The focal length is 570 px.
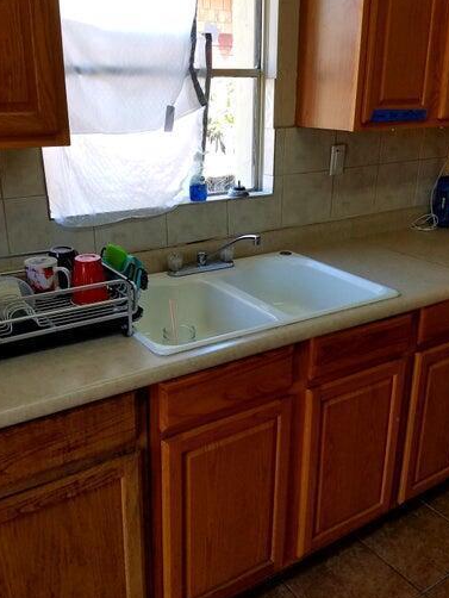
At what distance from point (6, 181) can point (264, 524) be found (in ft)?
3.86

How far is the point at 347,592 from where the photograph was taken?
175 centimetres

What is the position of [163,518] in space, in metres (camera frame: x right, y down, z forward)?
(-0.15, 0.53, 1.40)

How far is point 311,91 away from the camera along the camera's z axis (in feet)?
6.35

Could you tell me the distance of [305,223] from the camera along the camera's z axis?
2166 mm

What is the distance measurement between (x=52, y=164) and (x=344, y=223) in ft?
3.82

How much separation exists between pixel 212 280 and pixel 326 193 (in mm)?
659

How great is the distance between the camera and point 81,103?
1.60 m

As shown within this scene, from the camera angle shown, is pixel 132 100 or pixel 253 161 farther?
pixel 253 161

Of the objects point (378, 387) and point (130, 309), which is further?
point (378, 387)

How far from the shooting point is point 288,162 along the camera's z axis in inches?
80.7

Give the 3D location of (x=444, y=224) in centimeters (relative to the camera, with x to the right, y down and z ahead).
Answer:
(96, -32, 247)

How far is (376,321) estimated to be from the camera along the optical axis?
1.64 meters

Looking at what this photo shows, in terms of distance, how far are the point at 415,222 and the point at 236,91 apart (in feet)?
3.33

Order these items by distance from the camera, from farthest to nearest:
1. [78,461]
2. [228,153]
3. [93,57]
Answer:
1. [228,153]
2. [93,57]
3. [78,461]

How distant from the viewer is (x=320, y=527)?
1752 millimetres

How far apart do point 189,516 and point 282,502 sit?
0.32 meters

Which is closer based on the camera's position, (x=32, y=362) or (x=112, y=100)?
(x=32, y=362)

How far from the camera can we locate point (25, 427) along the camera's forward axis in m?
1.13

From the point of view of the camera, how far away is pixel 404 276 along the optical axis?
1.87 m

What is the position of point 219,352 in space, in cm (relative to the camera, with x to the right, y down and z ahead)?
(-1, 12, 133)

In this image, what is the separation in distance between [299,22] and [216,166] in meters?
0.55

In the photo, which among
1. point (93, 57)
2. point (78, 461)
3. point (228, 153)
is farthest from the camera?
point (228, 153)
